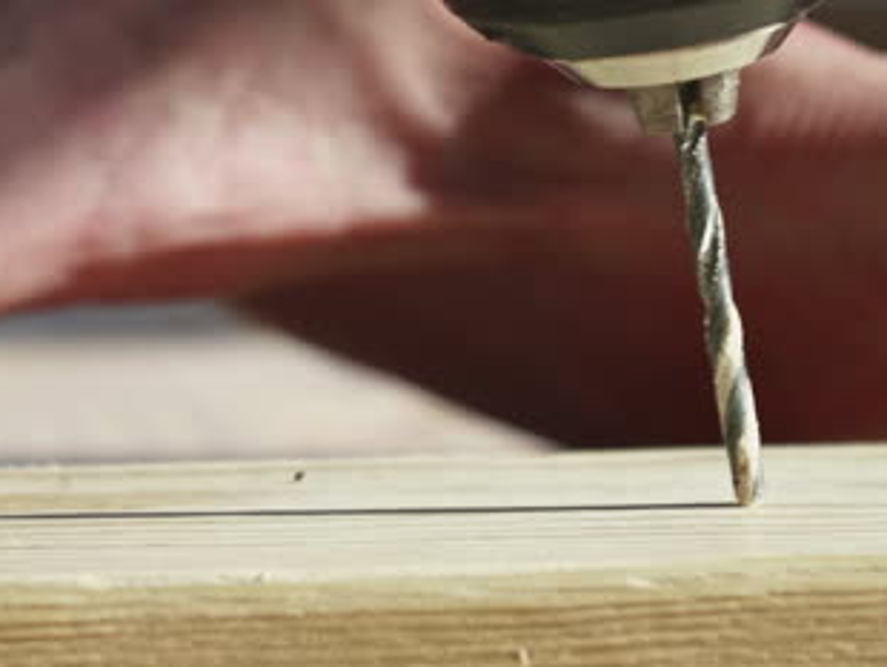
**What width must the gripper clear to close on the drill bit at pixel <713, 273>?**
0.3 centimetres, roughly.

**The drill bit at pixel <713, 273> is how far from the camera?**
Maybe 41.8 centimetres.

